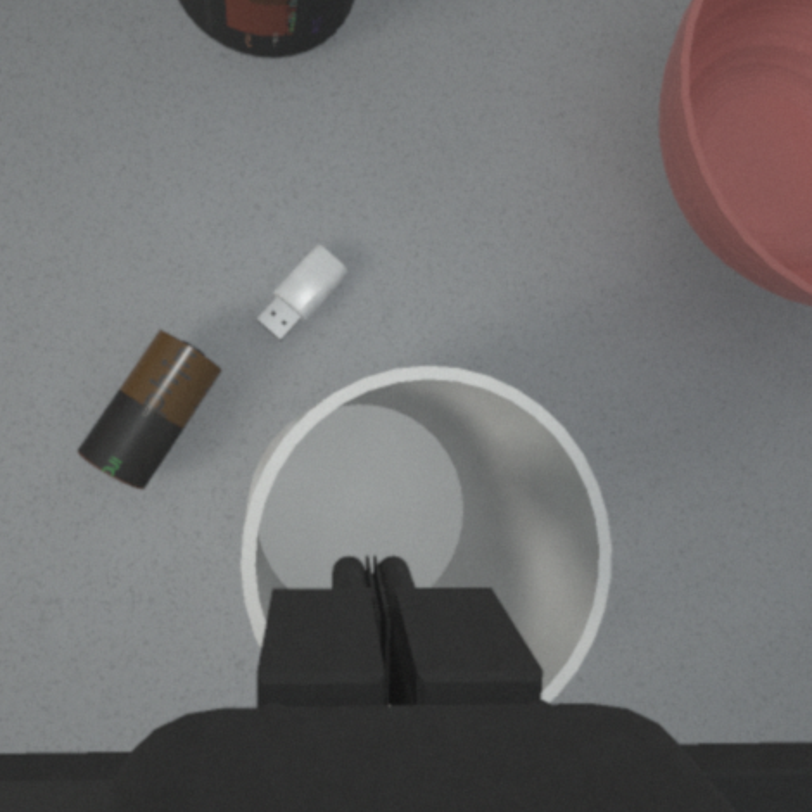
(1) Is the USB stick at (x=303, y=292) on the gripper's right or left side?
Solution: From what I can see, left.
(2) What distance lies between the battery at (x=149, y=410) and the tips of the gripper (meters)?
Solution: I'd put it at 0.103 m.
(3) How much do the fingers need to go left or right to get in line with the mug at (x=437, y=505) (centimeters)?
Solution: Maybe 3.3 cm right.
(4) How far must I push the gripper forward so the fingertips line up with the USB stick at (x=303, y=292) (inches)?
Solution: 4.0 in forward.
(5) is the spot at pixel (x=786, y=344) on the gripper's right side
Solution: Yep.
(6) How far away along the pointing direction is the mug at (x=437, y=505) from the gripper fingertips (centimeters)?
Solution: Close to 9.6 cm.
